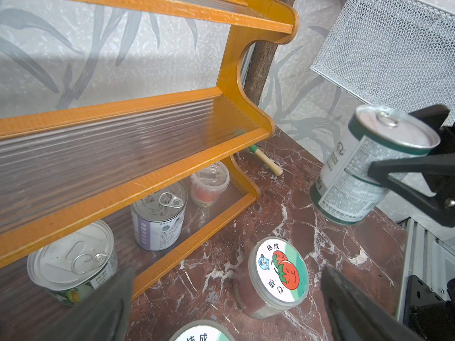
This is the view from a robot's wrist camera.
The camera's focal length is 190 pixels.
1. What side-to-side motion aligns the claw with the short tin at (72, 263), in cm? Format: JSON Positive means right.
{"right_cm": -16.3}
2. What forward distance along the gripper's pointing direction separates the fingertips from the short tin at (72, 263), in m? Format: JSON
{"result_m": 0.077}
